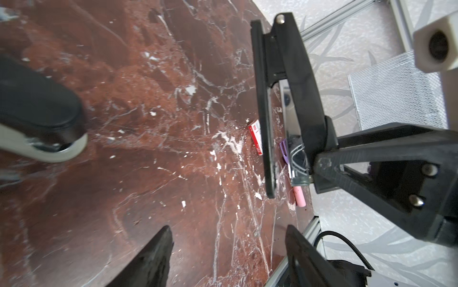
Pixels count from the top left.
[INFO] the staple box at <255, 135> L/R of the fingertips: Right
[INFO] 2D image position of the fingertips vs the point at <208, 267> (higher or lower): Higher
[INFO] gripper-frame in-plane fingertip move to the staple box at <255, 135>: Right 2.6 inches, down 2.4 inches
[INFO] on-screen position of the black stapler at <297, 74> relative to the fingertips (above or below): Above
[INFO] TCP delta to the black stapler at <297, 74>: Right 2.3 inches, up 3.0 inches, forward 3.0 inches
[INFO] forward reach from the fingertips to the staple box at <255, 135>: 10.7 inches
